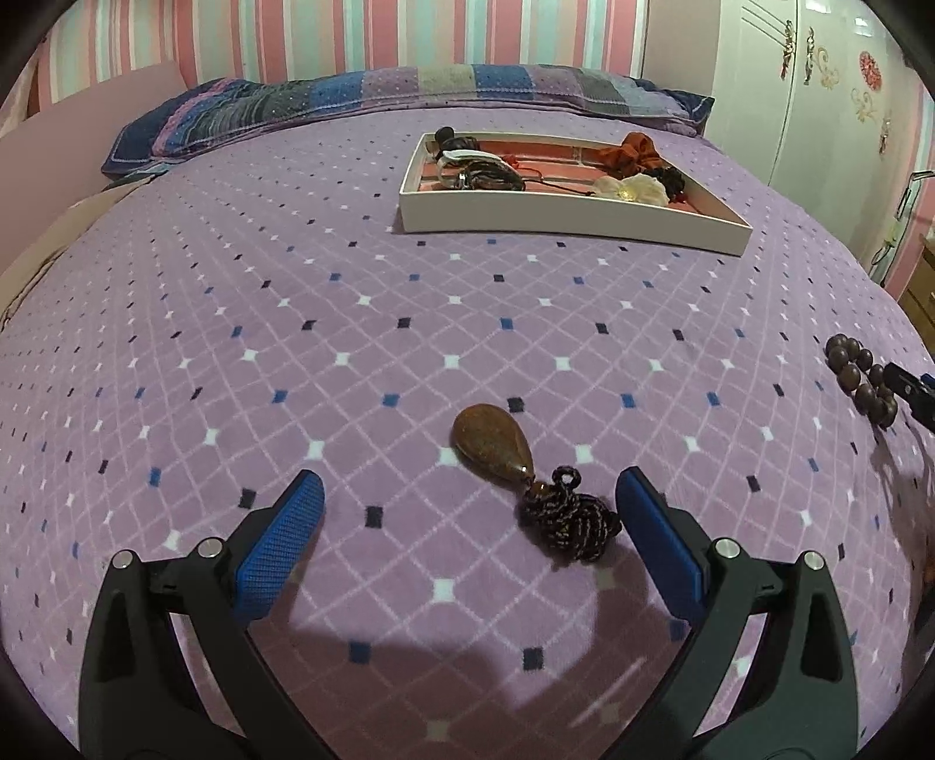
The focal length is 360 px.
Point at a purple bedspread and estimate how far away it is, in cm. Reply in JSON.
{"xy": [248, 323], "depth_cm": 18.6}
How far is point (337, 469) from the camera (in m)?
0.127
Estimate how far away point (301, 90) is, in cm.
77.0
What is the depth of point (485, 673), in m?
0.081
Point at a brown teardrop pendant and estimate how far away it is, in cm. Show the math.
Location: (488, 437)
Opposite edges: (476, 466), (518, 425)
Size in the image = sqrt((518 - 476)^2 + (466 - 425)^2) = 59 px
Actual size ≈ 2.2 cm
Distance from the camera = focal length * actual size / size in the image = 360 * 2.2 / 59 = 13.4 cm
